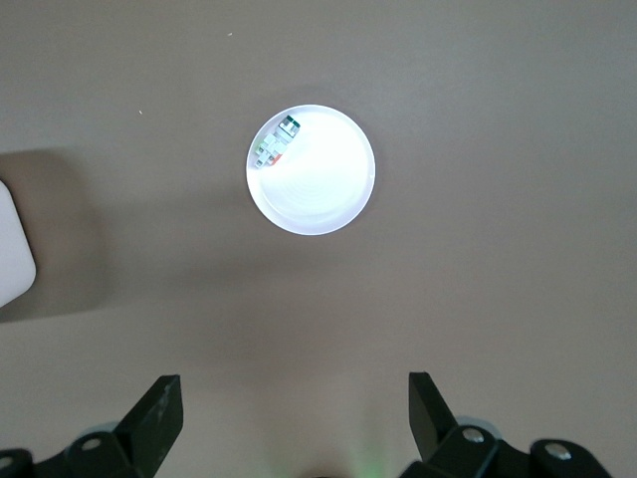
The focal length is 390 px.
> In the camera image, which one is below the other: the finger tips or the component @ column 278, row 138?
The finger tips
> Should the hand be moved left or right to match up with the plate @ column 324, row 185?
Right
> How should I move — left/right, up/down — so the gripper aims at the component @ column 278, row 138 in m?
Left: 0.044 m; up: 0.155 m
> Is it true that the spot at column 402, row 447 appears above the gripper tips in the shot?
No
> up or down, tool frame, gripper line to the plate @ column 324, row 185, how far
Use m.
Up: 0.093 m
